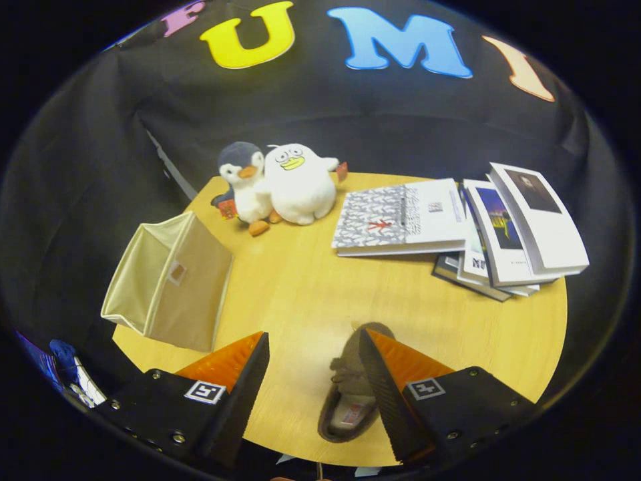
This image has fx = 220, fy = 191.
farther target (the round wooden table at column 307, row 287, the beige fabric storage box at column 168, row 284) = round wooden table
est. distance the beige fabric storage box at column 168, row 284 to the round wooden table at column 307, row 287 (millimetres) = 246
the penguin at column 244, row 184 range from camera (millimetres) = 426
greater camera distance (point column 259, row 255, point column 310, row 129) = point column 310, row 129
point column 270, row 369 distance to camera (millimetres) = 305
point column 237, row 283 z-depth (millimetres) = 433
